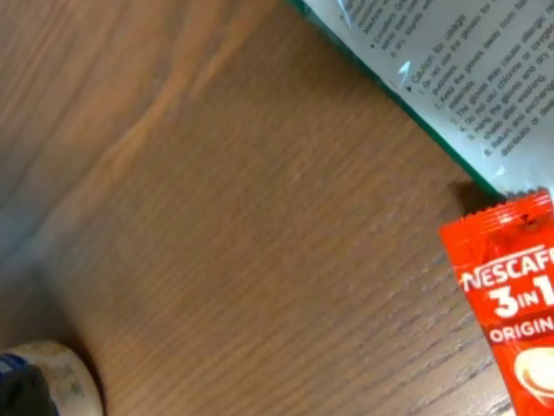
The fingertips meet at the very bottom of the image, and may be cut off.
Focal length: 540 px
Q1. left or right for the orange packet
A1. right

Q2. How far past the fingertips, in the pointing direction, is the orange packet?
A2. approximately 70 mm

